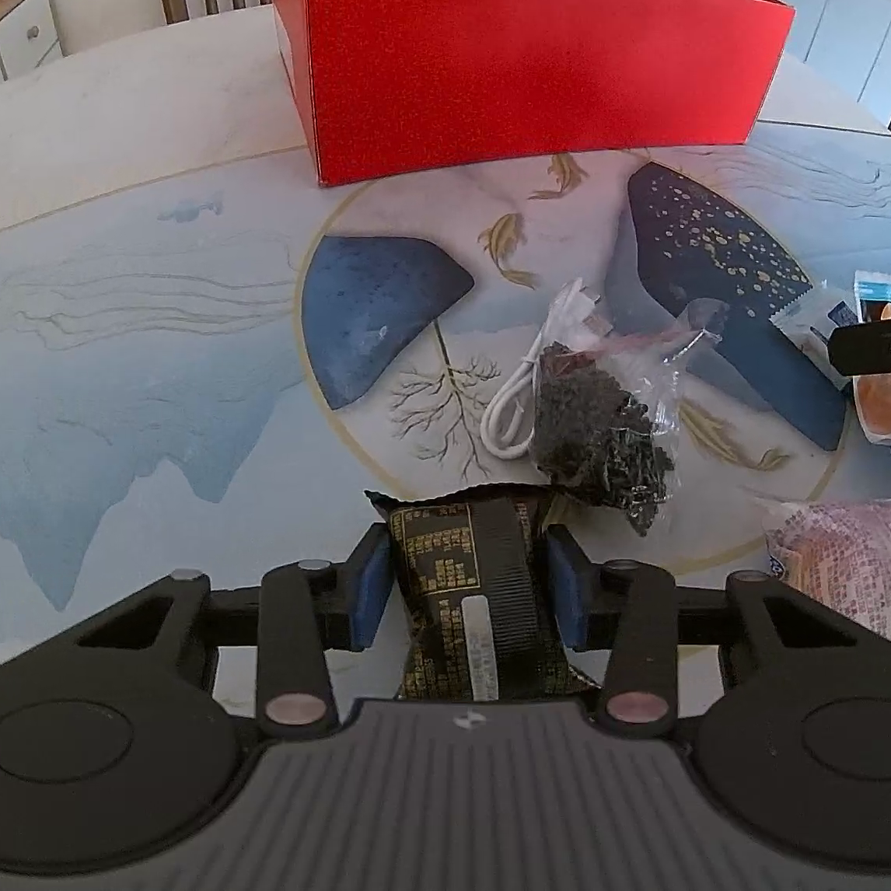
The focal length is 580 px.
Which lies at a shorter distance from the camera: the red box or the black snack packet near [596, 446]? the black snack packet
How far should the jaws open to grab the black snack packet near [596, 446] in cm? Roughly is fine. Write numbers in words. four centimetres
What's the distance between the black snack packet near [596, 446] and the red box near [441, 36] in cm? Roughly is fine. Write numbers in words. nineteen centimetres
